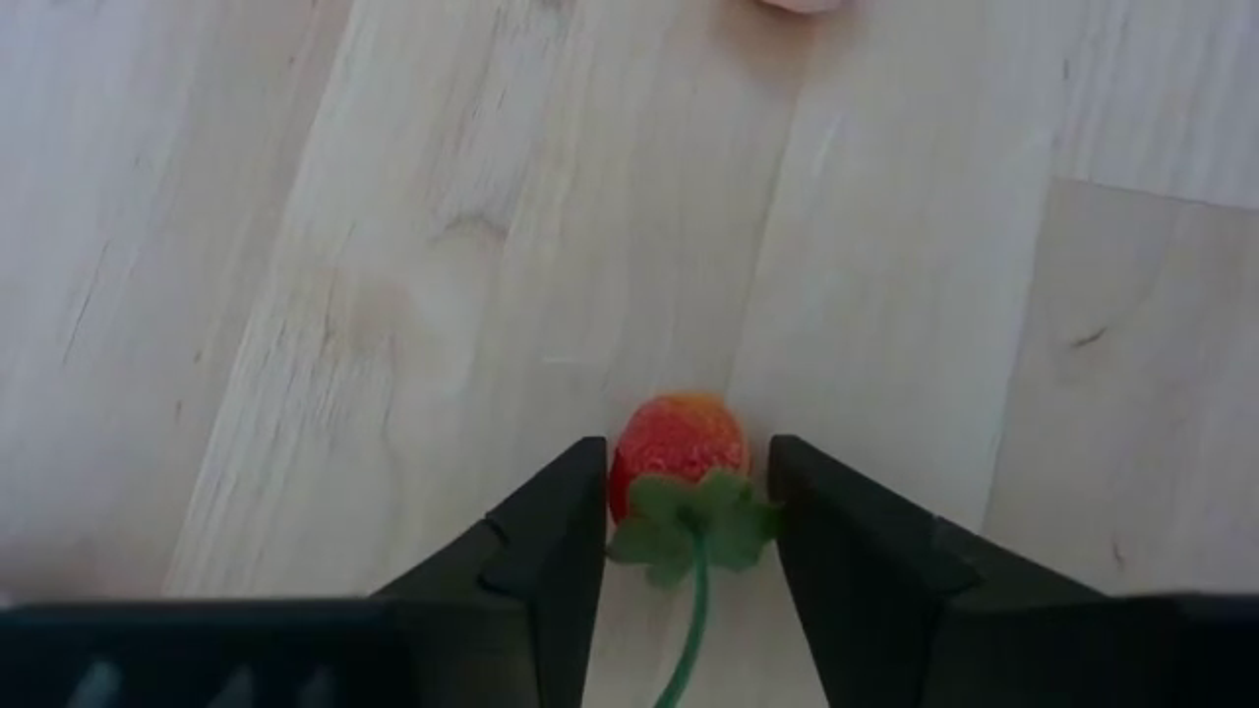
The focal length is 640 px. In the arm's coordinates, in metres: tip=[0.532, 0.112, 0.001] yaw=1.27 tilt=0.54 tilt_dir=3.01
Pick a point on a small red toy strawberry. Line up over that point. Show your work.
Small red toy strawberry: pixel (693, 518)
Where the gripper would land: (693, 471)
Gap right in the picture ≈ -0.001 m
Gap up in the picture ≈ -0.008 m
Picture right, in the arm's axes = (cos(yaw), sin(yaw)) = (cos(1.27), sin(1.27)) = (0.296, 0.955)
Picture up, in the arm's axes = (-sin(yaw), cos(yaw)) = (-0.955, 0.296)
Move = gap right * picture right + gap up * picture up = -0.001 * (0.296, 0.955) + (-0.008) * (-0.955, 0.296) = (0.007, -0.003) m
Goal = tip + move = (0.532, 0.112) + (0.007, -0.003) = (0.539, 0.109) m
Distance to move = sqrt(0.007^2 + (-0.003)^2) = 0.008 m
Already lined up (within 0.02 m)? 0.008 < 0.02, so yes
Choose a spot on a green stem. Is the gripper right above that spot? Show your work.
Green stem: pixel (679, 679)
Where the gripper would land: (693, 471)
Gap right in the picture ≈ -0.003 m
Gap up in the picture ≈ -0.034 m
Picture right, in the arm's axes = (cos(yaw), sin(yaw)) = (cos(1.27), sin(1.27)) = (0.296, 0.955)
Picture up, in the arm's axes = (-sin(yaw), cos(yaw)) = (-0.955, 0.296)
Move = gap right * picture right + gap up * picture up = -0.003 * (0.296, 0.955) + (-0.034) * (-0.955, 0.296) = (0.032, -0.013) m
Goal = tip + move = (0.532, 0.112) + (0.032, -0.013) = (0.564, 0.099) m
Distance to move = sqrt(0.032^2 + (-0.013)^2) = 0.035 m
Lined up (within 0.02 m)? 0.035 >= 0.02, so no
